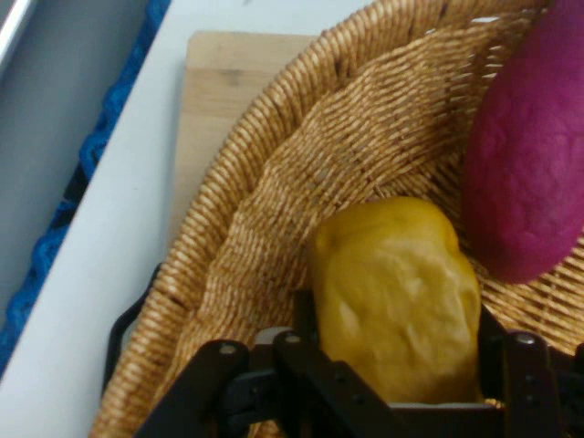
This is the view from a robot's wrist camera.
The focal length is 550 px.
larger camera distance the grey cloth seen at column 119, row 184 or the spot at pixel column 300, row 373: No grey cloth visible.
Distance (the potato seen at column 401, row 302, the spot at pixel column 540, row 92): 0.083 m.
